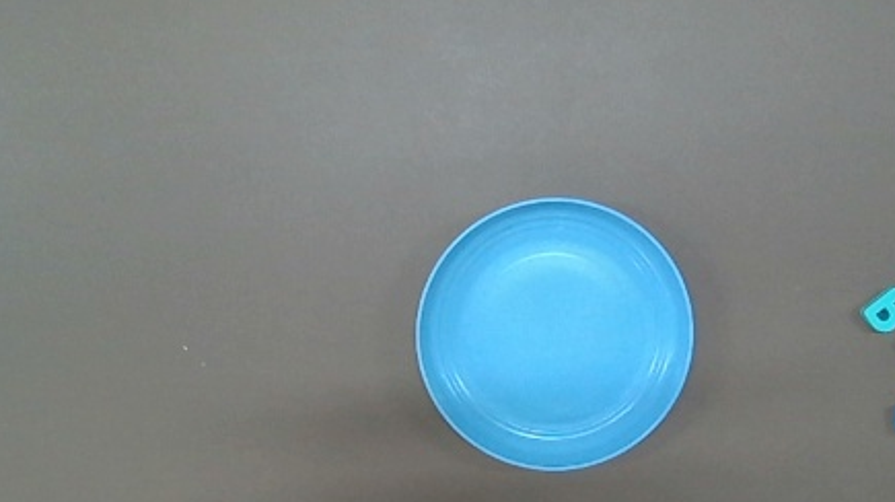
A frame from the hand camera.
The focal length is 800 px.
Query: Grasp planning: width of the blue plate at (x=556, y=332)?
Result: Approx. 7.7 inches
